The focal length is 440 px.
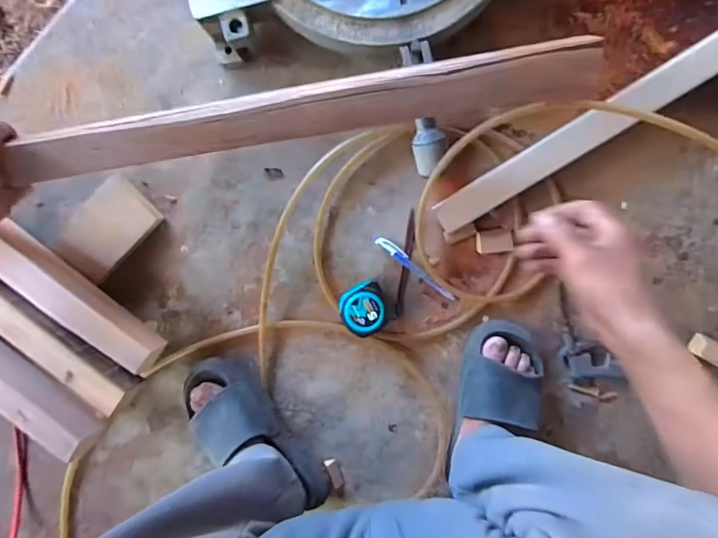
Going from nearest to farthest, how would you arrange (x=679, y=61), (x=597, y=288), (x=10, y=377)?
(x=597, y=288) < (x=679, y=61) < (x=10, y=377)

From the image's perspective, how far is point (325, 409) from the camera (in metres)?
0.62

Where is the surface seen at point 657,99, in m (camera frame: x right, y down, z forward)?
(0.340, -0.193, 0.499)

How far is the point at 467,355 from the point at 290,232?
28.3 cm

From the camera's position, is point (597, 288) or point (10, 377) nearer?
point (597, 288)

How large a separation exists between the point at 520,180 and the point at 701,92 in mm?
250

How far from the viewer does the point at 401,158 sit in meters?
0.56

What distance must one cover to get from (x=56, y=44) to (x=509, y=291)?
25.70 inches

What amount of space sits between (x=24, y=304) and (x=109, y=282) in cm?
9.5

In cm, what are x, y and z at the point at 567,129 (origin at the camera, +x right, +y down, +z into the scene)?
(24.3, -16.2, 51.2)

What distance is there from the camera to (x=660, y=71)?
50.0 cm

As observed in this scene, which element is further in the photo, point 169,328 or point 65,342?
point 169,328

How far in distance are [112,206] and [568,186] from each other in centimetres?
58.2

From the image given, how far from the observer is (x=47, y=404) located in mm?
553

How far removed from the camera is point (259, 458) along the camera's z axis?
50.5cm

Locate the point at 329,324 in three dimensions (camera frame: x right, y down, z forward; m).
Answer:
(-0.039, 0.075, 0.600)

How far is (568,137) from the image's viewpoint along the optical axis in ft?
1.69

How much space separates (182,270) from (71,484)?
37.6cm

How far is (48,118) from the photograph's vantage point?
0.54m

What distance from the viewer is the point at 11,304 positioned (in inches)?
22.11

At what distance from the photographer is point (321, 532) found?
1.461 ft

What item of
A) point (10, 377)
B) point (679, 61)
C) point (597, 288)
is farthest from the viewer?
point (10, 377)

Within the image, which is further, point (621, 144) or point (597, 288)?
point (621, 144)
